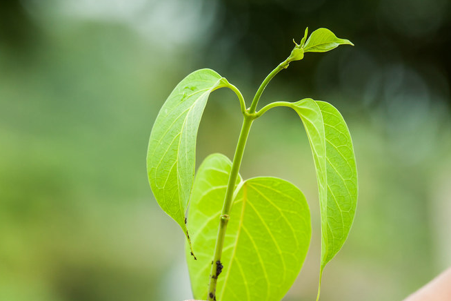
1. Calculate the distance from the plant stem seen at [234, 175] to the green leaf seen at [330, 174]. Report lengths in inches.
approximately 2 inches
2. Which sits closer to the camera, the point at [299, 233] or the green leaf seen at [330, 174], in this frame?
the green leaf seen at [330, 174]
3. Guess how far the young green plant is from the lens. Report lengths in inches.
approximately 12 inches
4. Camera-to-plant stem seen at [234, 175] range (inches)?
approximately 11 inches
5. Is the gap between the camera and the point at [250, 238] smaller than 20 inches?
yes
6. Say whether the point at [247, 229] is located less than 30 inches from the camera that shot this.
yes
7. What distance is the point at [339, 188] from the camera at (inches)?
approximately 10 inches
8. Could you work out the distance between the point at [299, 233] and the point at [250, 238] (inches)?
approximately 1 inch
